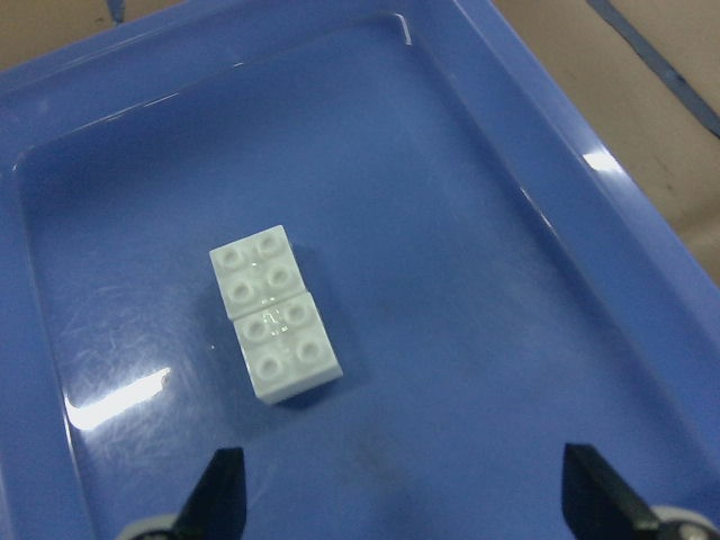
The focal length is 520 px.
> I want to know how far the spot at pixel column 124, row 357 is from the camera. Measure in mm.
About 221 mm
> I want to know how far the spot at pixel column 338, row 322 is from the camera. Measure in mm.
About 221 mm
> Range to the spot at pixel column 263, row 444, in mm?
About 203 mm
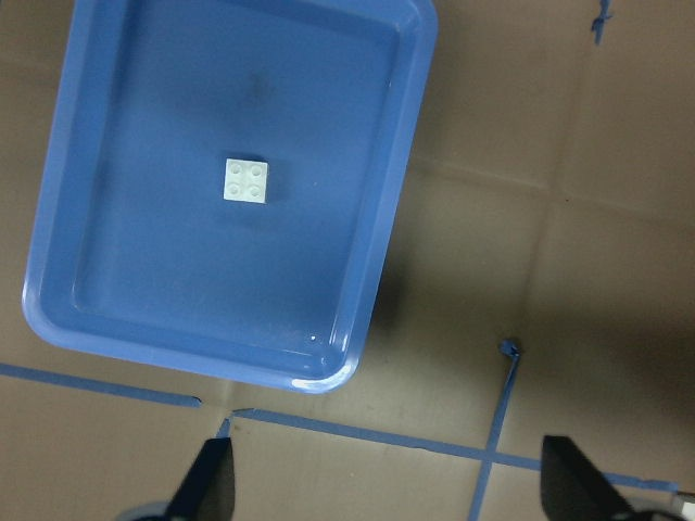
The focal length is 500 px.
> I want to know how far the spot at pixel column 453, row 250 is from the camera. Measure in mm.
About 436 mm
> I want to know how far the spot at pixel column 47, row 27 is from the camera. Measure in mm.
About 392 mm
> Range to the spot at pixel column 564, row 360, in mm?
About 455 mm
